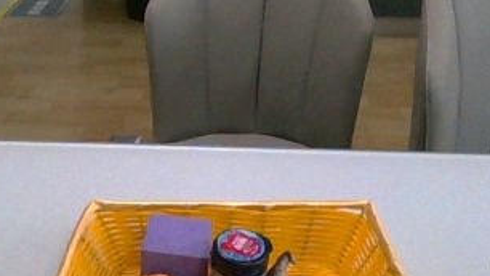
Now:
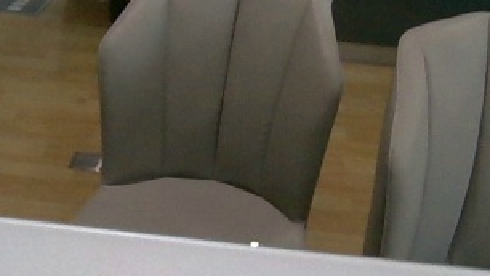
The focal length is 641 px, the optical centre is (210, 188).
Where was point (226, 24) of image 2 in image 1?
out of view
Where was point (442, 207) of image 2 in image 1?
[476, 128]
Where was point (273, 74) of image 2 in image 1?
[308, 23]
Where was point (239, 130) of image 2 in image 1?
[279, 80]
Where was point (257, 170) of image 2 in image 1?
[298, 117]
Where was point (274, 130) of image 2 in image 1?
[312, 76]
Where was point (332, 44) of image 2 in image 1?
out of view
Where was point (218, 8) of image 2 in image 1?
out of view
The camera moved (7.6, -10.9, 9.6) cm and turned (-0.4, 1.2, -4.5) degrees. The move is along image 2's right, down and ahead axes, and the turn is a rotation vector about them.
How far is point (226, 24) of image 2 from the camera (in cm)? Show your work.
Match in image 1: out of view, so can't triangulate
Estimated depth ~ 115.1 cm
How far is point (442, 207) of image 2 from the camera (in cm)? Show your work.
Match in image 1: (476, 128)
Lens distortion: small
Corrected for the turn = (476, 128) rotated by (0.4, -1.2, 4.5) degrees = (465, 144)
Parallax in y = 144 - 207 = -63 px
Pixels from centre = 144 - 188 = -44 px
Depth = (focal length * move down - pixels from centre * move ahead) / parallax = (641 * (-10.9) - (-44) * 9.6) / (-63) = (-6986.9 - (-422.4)) / (-63) = -6564.5 / (-63) = 104.2 cm
